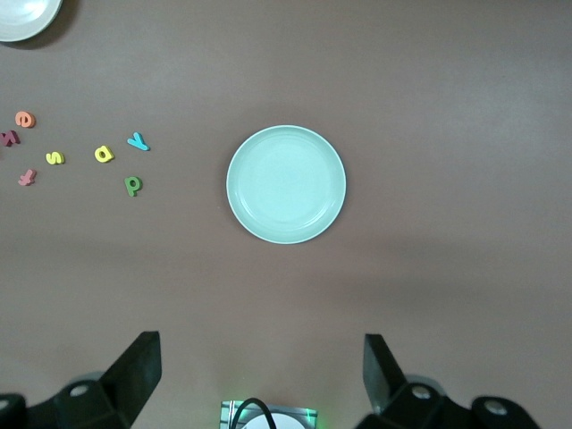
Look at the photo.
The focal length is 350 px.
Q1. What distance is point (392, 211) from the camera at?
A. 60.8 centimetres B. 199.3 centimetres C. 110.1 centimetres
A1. A

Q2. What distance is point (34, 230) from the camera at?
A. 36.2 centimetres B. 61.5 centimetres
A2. B

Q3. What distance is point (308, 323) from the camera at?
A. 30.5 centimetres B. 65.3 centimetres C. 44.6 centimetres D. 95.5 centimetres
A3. B

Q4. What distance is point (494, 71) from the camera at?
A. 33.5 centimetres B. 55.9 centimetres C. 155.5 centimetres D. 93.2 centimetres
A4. B

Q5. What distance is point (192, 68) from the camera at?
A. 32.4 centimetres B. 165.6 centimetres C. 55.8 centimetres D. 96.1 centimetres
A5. C

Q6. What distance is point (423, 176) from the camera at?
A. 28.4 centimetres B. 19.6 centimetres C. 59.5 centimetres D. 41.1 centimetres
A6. C

